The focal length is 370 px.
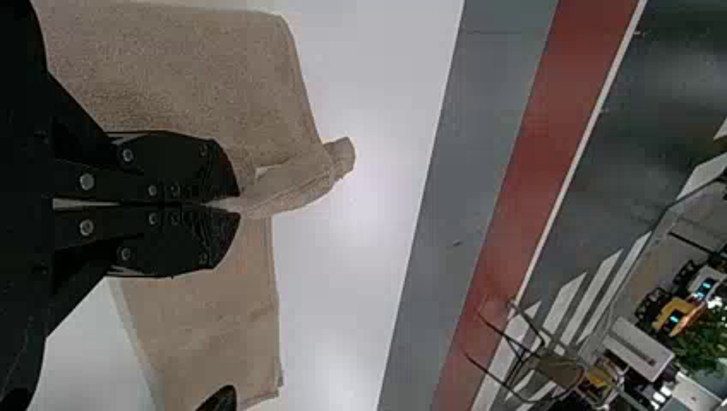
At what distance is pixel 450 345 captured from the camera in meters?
3.136

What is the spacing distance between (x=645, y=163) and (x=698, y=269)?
642.1 cm

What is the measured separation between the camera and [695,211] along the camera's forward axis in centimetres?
626.1

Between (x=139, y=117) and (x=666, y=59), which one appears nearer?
(x=139, y=117)

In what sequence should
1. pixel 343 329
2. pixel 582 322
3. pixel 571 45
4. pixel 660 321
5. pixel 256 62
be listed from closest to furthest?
1. pixel 256 62
2. pixel 343 329
3. pixel 571 45
4. pixel 582 322
5. pixel 660 321

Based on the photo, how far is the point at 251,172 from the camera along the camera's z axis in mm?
407

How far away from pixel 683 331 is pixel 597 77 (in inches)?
330.80

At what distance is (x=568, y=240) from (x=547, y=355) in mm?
1108

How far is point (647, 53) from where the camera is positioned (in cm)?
265.8

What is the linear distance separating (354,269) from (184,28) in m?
0.407

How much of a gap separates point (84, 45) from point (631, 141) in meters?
4.043

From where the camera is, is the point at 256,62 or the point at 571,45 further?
the point at 571,45

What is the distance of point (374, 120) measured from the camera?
478mm

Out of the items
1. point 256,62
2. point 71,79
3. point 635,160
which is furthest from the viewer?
point 635,160

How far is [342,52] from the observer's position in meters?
0.407

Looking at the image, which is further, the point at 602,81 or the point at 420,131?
the point at 602,81

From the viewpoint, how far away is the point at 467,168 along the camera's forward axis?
6.724 feet

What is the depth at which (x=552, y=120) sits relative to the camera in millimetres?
2337

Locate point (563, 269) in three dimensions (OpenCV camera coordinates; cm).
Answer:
(212.6, 70.2, 393.4)

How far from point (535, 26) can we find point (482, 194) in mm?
946

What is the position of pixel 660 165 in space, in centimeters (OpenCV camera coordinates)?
(339.7, -44.3, 419.9)

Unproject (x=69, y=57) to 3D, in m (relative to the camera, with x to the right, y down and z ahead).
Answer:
(-0.230, -0.115, 0.287)

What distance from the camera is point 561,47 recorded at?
79.29 inches
